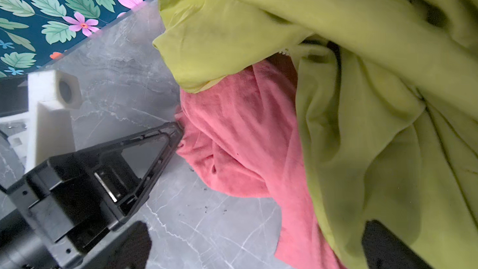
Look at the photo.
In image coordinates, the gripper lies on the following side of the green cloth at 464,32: left.
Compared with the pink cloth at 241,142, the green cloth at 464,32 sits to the right in the photo.
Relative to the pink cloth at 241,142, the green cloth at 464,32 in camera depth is closer.
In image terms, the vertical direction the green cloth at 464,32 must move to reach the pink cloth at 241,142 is down.
